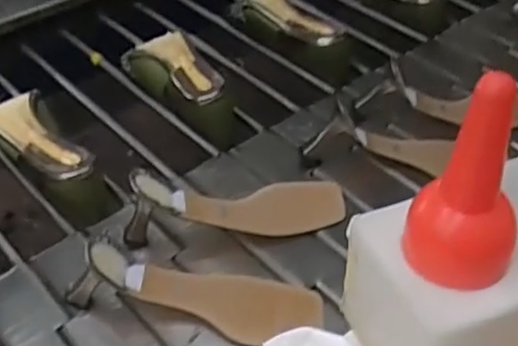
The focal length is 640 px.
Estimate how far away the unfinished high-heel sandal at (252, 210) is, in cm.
66.3
